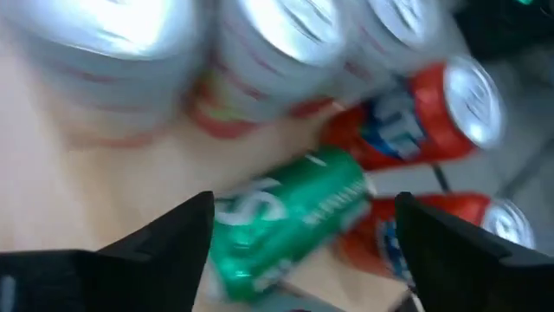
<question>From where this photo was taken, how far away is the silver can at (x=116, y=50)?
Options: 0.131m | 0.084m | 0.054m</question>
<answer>0.084m</answer>
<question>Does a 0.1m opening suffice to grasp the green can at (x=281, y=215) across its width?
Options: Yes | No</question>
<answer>Yes</answer>
